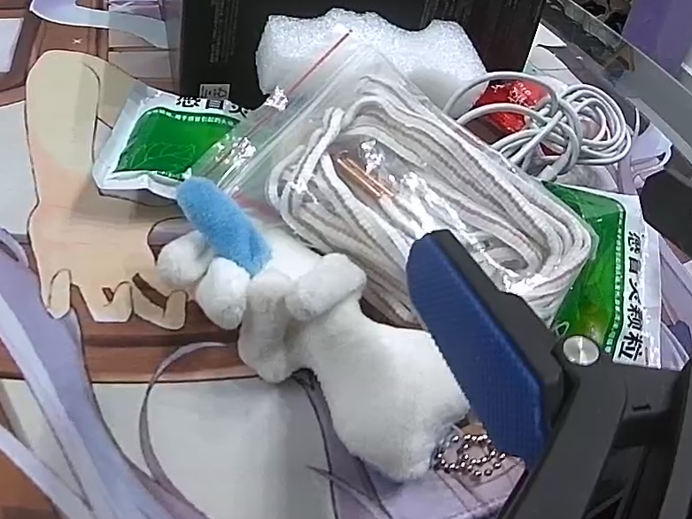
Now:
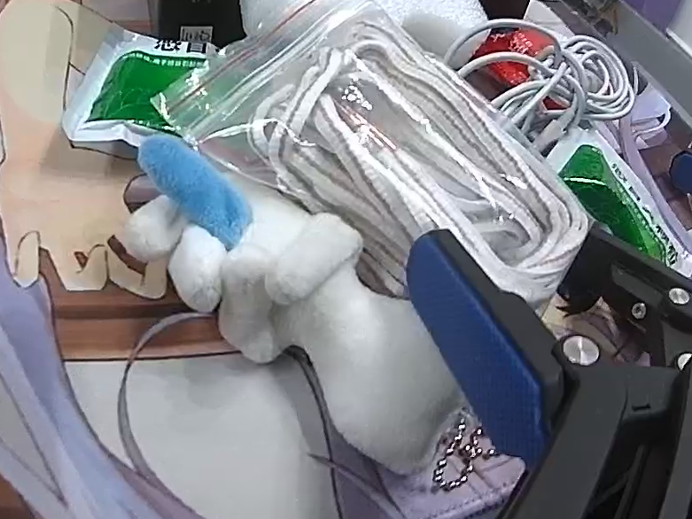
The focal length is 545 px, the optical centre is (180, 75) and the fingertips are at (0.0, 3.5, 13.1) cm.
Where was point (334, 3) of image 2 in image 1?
[342, 61]
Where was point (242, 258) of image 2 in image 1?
[265, 281]
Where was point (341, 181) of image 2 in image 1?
[343, 229]
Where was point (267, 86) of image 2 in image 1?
[279, 143]
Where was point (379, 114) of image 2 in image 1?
[377, 165]
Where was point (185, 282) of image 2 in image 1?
[213, 301]
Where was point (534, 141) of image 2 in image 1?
[532, 177]
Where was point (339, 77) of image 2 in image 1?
[340, 136]
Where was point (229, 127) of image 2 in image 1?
[246, 179]
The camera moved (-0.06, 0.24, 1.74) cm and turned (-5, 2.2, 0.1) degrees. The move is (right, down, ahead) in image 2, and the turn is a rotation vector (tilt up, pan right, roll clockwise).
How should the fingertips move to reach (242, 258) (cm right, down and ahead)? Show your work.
Same point in image 1: (265, 281)
Lens distortion: too large to triangulate
Depth by eye: about 11.2 cm
Right of the camera = (x - centre x) * depth / focal length = (242 - 180) * 11.2 / 545 = 1.3 cm
Down from the camera = (y - centre y) * depth / focal length = (258 - 75) * 11.2 / 545 = 3.8 cm
Offset = (right, down, depth) - fingertips = (1.3, 3.8, 11.2) - (0.0, 3.5, 13.1) = (1.3, 0.3, -1.9) cm
If I closed now, would that point be between the fingertips? yes
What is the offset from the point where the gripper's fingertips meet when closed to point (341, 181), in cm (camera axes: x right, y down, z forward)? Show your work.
Same point in image 1: (343, 229)
Lens distortion: too large to triangulate
Depth by eye: about 12.1 cm
Right of the camera = (x - centre x) * depth / focal length = (341 - 180) * 12.1 / 545 = 3.6 cm
Down from the camera = (y - centre y) * depth / focal length = (181 - 75) * 12.1 / 545 = 2.4 cm
Offset = (right, down, depth) - fingertips = (3.6, 2.4, 12.1) - (0.0, 3.5, 13.1) = (3.6, -1.1, -1.0) cm
If I closed now, would that point be between the fingertips? maybe
